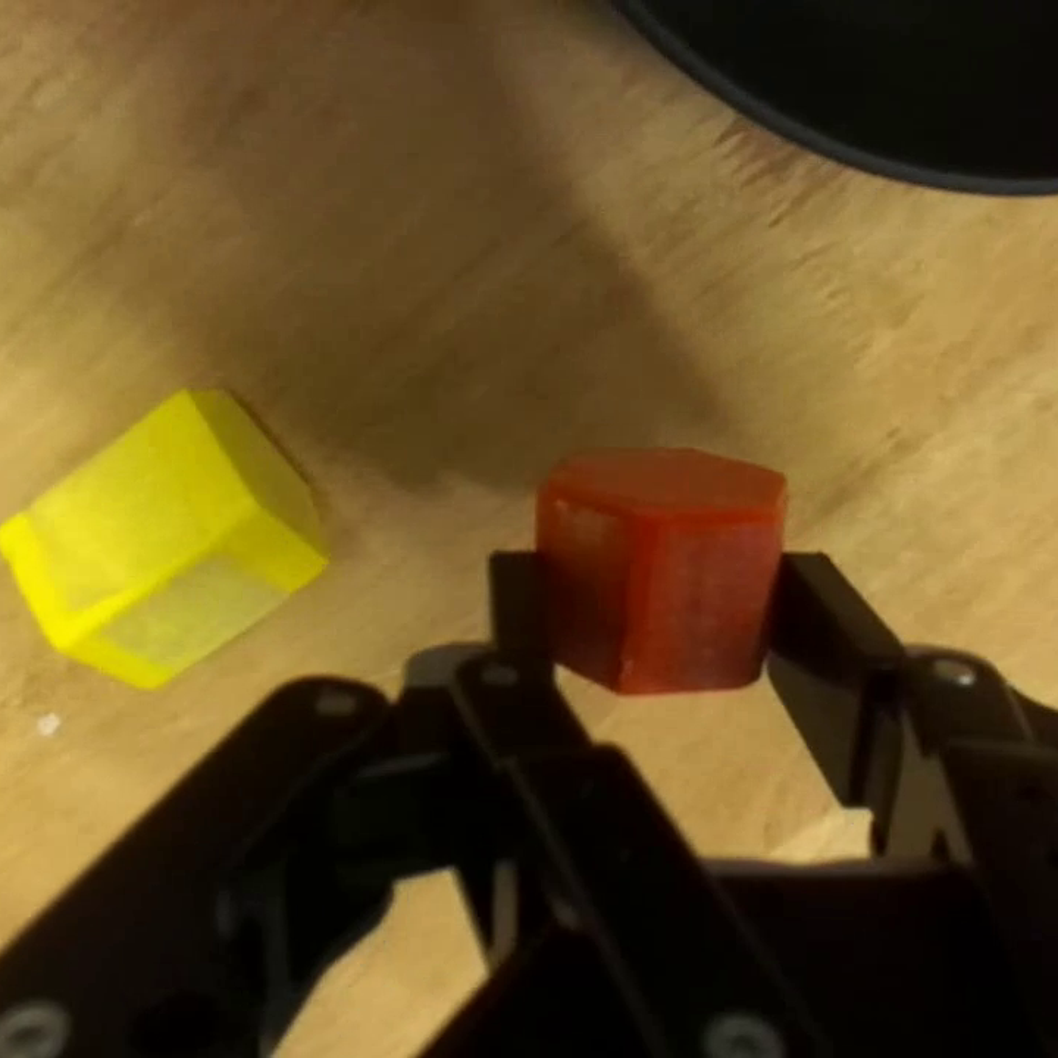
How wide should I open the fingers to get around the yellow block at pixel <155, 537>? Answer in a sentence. The yellow block at pixel <155, 537> has a width of 5.1 cm.
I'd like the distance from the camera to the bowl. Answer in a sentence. The z-distance from the camera to the bowl is 16.0 cm.
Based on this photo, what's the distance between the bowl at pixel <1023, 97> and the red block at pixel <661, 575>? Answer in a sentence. Taking depth into account, the bowl and the red block at pixel <661, 575> are 9.0 cm apart.
